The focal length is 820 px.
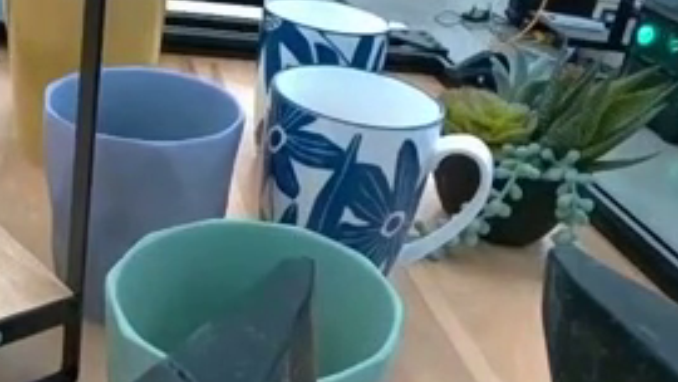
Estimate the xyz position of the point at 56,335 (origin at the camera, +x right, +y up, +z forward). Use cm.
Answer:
(-11.4, -5.8, 33.0)

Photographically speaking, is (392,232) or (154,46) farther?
(154,46)

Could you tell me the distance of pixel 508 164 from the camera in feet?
1.544

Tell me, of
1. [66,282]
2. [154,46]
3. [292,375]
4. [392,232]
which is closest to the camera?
[292,375]

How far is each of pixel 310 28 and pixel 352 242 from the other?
0.546ft

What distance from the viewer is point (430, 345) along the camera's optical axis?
0.402m

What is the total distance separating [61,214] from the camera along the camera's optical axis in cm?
33.3

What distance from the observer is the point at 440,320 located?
0.422 m

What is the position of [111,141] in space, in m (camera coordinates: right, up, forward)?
(-0.091, 0.020, 0.323)

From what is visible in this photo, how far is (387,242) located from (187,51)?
0.413 metres

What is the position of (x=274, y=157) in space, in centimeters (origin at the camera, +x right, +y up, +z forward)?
(-3.0, 1.6, 37.8)

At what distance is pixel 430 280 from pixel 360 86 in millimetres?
122

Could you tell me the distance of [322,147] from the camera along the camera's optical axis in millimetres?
361

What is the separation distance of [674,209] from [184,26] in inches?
101.31

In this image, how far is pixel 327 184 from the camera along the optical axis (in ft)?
1.205

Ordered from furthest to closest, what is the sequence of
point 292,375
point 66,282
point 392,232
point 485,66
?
1. point 485,66
2. point 392,232
3. point 66,282
4. point 292,375

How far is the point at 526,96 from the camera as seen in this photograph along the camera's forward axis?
519 mm

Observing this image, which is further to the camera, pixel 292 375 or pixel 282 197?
pixel 282 197

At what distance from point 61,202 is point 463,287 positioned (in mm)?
228

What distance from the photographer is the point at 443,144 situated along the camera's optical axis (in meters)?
0.401

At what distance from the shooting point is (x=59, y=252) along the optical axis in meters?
0.343

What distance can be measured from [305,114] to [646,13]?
3.512m
